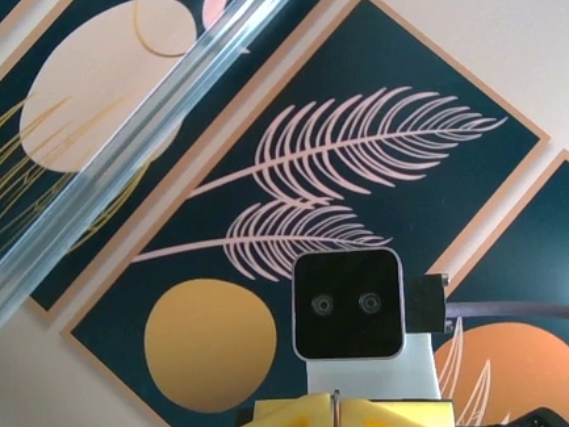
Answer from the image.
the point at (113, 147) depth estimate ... 710 mm.
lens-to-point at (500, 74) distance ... 684 mm.
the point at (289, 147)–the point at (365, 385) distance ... 546 mm.
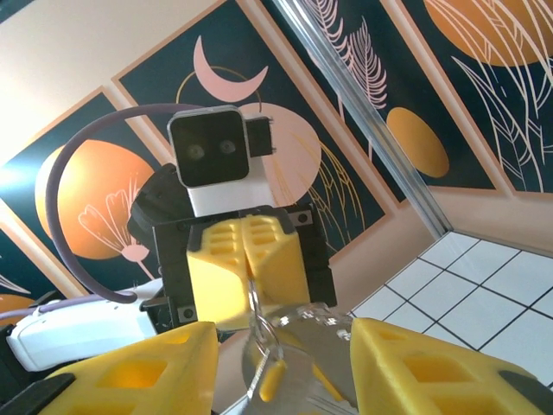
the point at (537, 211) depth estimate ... 542 mm.
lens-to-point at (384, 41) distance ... 590 mm.
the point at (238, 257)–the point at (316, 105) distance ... 706 mm.
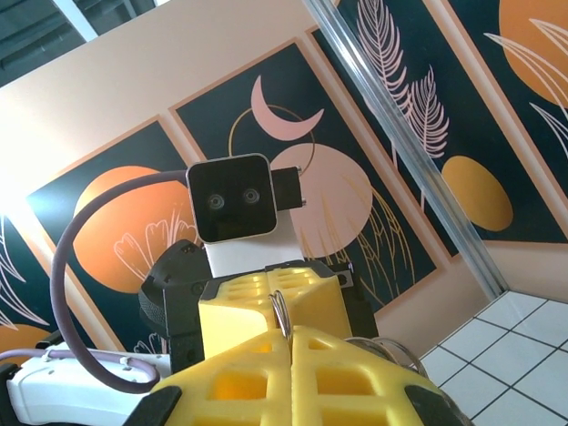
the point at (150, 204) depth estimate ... 743 mm.
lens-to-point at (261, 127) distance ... 784 mm.
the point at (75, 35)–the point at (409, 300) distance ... 2695 mm.
